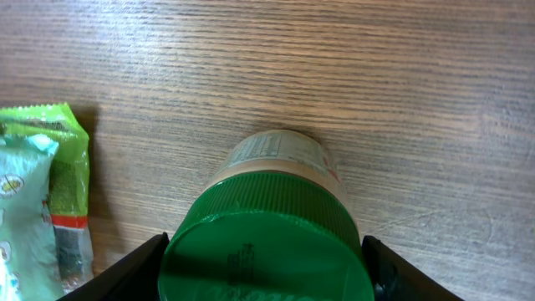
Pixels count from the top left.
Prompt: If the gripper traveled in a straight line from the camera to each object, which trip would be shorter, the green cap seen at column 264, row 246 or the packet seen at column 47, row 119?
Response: the green cap

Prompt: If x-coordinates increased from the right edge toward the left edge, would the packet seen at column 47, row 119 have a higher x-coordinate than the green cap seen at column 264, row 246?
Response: yes

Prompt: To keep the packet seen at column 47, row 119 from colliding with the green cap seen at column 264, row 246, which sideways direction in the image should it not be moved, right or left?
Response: right

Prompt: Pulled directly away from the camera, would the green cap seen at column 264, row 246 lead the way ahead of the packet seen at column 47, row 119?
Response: no

